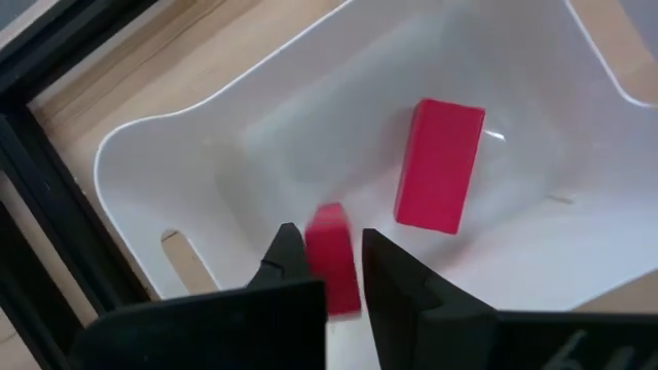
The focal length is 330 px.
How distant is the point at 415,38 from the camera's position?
180mm

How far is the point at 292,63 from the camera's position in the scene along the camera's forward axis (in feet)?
0.57

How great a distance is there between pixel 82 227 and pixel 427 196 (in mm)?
206

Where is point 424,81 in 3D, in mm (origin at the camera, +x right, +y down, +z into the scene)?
(51, -58, 182)

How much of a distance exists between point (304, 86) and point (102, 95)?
0.13 m

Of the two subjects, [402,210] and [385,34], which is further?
[385,34]

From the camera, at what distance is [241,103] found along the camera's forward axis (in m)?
0.18

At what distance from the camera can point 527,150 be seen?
7.08 inches

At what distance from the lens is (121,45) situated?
0.653 feet

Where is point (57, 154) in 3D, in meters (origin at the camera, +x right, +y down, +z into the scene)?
(-0.175, -0.021, 0.210)

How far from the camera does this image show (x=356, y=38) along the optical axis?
182 mm

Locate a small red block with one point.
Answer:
[333,269]

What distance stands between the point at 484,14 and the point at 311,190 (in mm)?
134

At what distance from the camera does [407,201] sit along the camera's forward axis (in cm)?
16.0

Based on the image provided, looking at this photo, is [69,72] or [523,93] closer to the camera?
[523,93]

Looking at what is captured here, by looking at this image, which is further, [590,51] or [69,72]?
[69,72]

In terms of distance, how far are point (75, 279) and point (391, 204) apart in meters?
0.20

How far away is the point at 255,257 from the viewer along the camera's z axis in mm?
200
